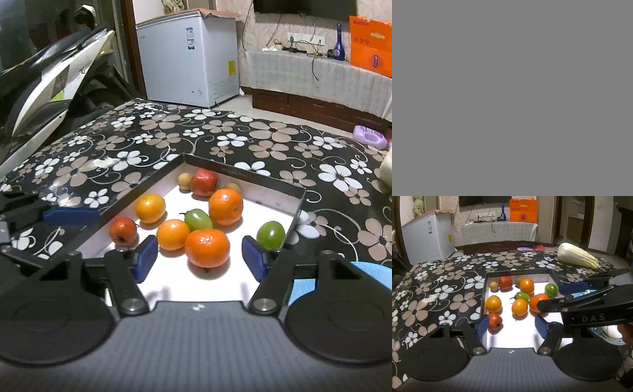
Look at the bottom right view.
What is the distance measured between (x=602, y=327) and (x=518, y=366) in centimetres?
24.0

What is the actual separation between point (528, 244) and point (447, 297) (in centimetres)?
164.9

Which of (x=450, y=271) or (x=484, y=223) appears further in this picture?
(x=484, y=223)

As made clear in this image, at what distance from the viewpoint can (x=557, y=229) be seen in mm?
2751

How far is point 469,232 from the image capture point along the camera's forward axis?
1.45 m

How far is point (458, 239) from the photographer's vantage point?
1.82 metres

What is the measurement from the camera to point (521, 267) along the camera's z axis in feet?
1.26

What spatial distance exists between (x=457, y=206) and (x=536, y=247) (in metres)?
1.68

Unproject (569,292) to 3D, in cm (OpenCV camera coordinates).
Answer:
(9.5, 0.2, 16.8)

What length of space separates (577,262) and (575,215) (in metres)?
3.48

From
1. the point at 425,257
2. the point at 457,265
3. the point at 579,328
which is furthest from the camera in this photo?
the point at 425,257

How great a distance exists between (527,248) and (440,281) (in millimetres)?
1525

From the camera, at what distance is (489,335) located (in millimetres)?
184

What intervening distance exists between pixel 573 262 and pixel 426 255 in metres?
1.94

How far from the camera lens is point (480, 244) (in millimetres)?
1624

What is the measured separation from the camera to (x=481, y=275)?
1.134 ft

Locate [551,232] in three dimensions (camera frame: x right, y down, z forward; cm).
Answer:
(77.3, -114.3, 190.6)

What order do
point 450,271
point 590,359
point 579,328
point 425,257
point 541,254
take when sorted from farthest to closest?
point 425,257
point 541,254
point 450,271
point 579,328
point 590,359

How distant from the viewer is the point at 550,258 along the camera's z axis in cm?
46.3

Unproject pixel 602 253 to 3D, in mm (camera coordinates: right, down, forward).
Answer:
(2449, -1024, 2209)

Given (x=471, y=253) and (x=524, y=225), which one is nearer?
(x=524, y=225)

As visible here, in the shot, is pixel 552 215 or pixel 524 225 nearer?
pixel 524 225

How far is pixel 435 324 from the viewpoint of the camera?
196 millimetres
